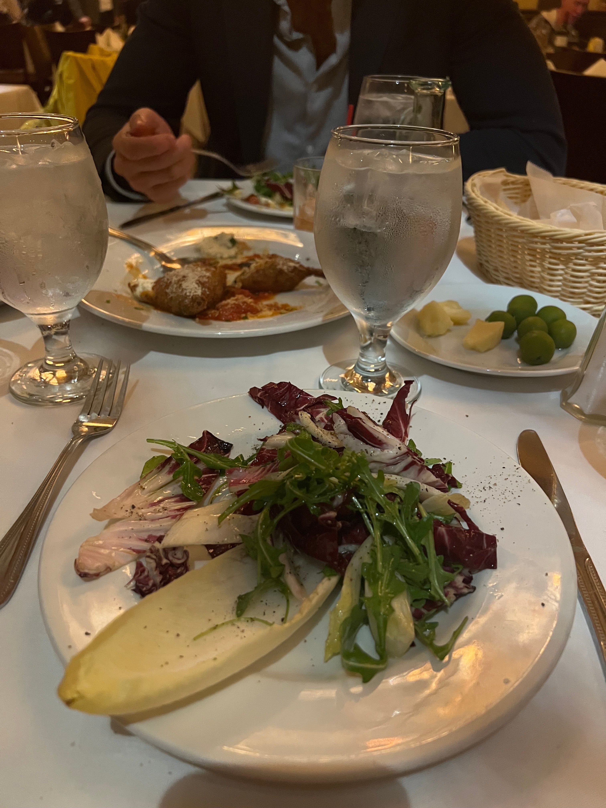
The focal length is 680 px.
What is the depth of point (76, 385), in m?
0.437
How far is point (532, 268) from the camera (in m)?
0.551
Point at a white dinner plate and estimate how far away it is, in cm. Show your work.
Location: (294, 678)
Endpoints: (43, 609), (565, 637)
Size in pixels = sqrt((565 - 43)^2 + (637 - 609)^2) = 523 px
Actual size ≈ 20.8 cm
Distance = focal length * actual size / size in pixels = 680 * 20.8 / 523 = 27.0 cm
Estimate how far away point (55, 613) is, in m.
0.276
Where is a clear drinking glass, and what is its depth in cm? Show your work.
Location: (384, 233)
Endpoints: (362, 391), (401, 127)
Size in pixels = sqrt((401 - 362)^2 + (391 - 127)^2) = 267 px
Actual size ≈ 15.7 cm
Distance = focal length * actual size / size in pixels = 680 * 15.7 / 267 = 40.0 cm
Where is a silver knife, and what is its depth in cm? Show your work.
Location: (170, 210)
Endpoints: (119, 226), (222, 193)
Size in pixels = sqrt((222 - 119)^2 + (226 - 193)^2) = 108 px
Actual size ≈ 11.1 cm
Distance = focal length * actual size / size in pixels = 680 * 11.1 / 108 = 69.9 cm
